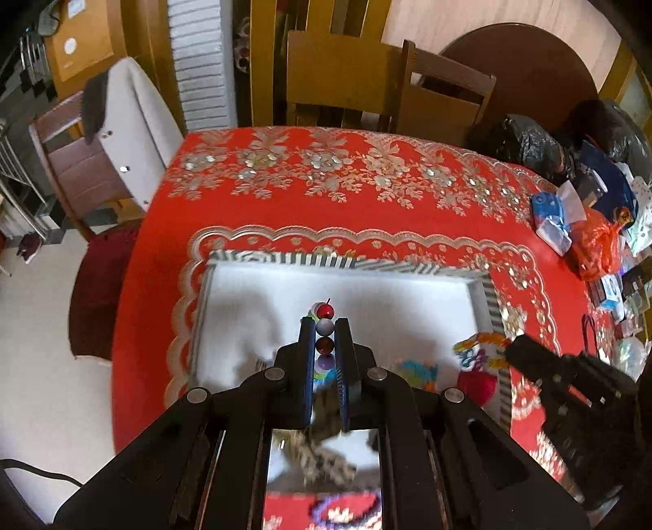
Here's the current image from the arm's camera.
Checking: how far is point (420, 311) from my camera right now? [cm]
27.0 centimeters from the camera.
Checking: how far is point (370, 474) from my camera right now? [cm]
18.1 centimeters from the camera.
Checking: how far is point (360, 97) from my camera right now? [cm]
70.0 centimeters from the camera.
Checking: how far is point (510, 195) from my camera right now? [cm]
43.0 centimeters from the camera.
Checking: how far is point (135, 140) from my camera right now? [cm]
45.4 centimeters from the camera.
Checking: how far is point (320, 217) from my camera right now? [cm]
31.9 centimeters from the camera.
